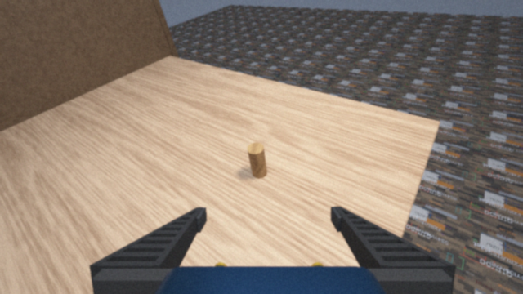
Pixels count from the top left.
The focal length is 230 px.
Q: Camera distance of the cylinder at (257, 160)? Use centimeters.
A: 37.7 cm
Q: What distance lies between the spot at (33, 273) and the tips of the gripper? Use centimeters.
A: 40.1 cm
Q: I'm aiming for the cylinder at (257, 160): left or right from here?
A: Left
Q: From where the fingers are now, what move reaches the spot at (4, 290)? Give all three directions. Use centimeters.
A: Left by 36.0 cm, then down by 17.8 cm, then forward by 13.3 cm
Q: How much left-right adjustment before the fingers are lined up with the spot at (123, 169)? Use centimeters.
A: Left by 29.3 cm
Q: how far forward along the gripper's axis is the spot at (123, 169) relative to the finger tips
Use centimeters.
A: 30.9 cm
